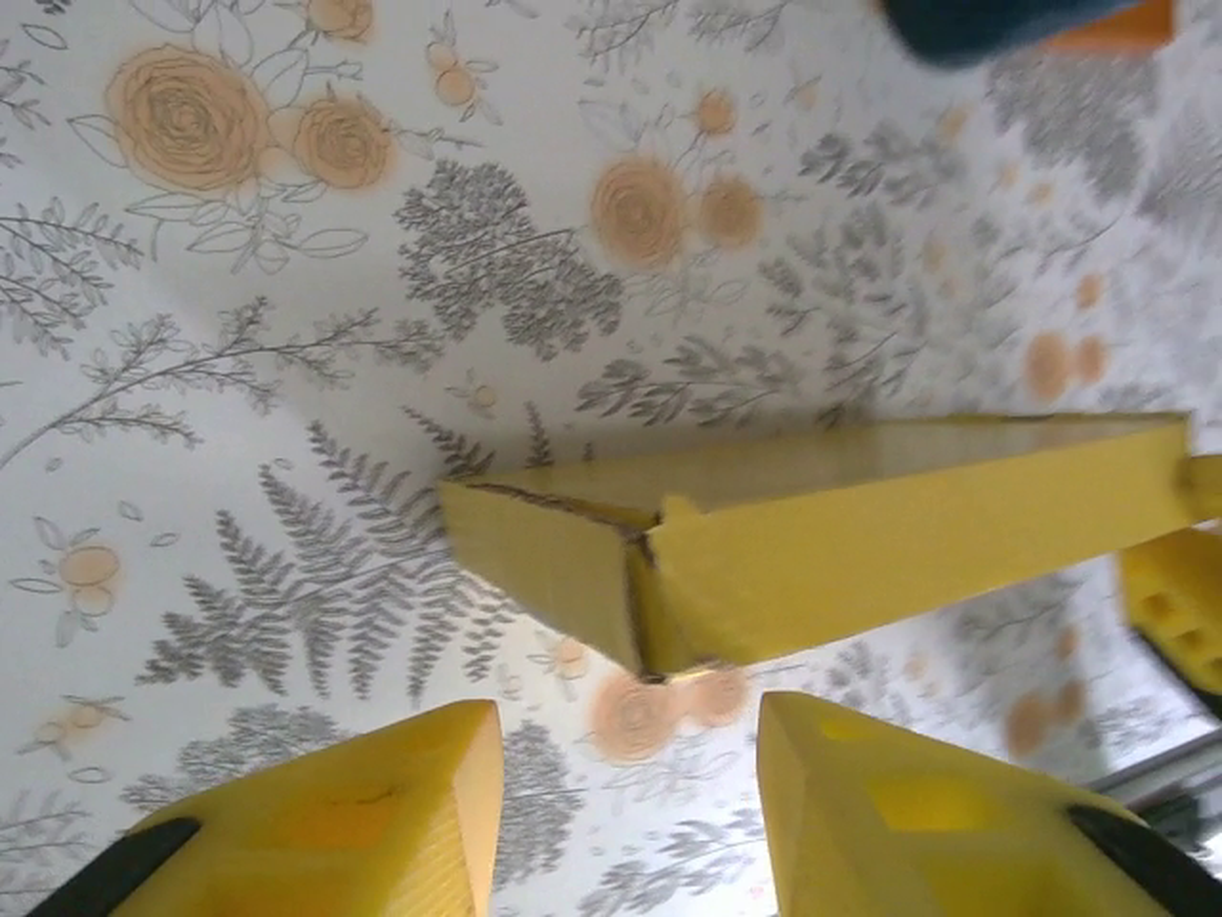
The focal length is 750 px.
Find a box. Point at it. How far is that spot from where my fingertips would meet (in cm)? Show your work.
Where the fingertips would meet: pixel (631, 732), depth ≈ 9.4 cm
Box: pixel (739, 553), depth ≈ 13.9 cm
Forward = object depth − fingertip depth = 13.9 − 9.4 = 4.5 cm
Right of the fingertips ≈ 2.1 cm
Down from the fingertips ≈ -1.7 cm
Straight-line distance = √(forward² + right² + down²) = √(4.5² + 2.1² + (-1.7)²) = 5.2 cm
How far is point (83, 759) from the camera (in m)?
0.211
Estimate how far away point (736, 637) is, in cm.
13.8
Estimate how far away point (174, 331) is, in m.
0.213
